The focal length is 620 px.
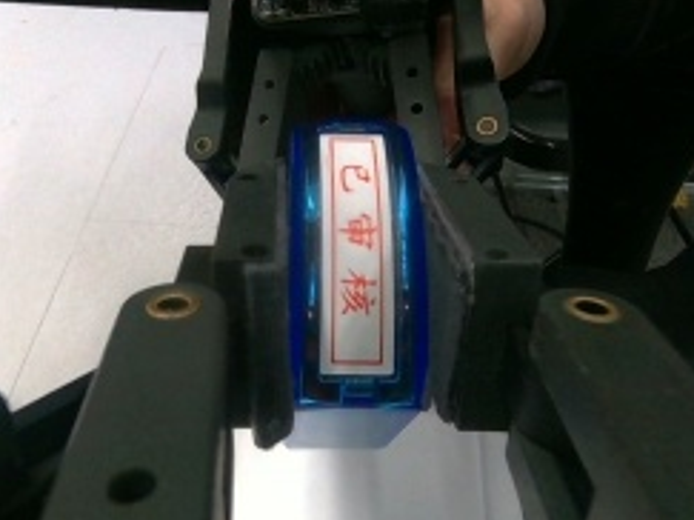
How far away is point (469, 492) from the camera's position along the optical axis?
229mm

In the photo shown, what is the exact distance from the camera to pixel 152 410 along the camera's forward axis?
0.059m

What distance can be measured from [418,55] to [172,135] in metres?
0.239

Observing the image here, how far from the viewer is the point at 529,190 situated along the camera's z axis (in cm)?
137.2

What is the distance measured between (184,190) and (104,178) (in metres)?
0.046

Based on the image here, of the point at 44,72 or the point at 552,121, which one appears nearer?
the point at 44,72

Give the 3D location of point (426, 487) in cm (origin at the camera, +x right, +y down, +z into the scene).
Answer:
(2.9, 8.4, 22.9)

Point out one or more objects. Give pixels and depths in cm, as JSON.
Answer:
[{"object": "blue stamp", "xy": [355, 281], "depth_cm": 9.1}]

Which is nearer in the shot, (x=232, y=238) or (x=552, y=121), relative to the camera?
(x=232, y=238)

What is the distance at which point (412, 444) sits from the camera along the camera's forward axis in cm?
24.0

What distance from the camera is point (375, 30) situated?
17.0 centimetres

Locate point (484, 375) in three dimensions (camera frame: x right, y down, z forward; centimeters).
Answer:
(1.9, 1.6, 8.8)

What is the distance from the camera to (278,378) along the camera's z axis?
0.281ft

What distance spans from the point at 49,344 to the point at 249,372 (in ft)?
0.680

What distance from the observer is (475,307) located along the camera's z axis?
0.083 meters

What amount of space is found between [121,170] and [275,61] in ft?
0.645

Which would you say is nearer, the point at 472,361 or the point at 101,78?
the point at 472,361

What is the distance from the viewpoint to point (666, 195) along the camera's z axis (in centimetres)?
40.6
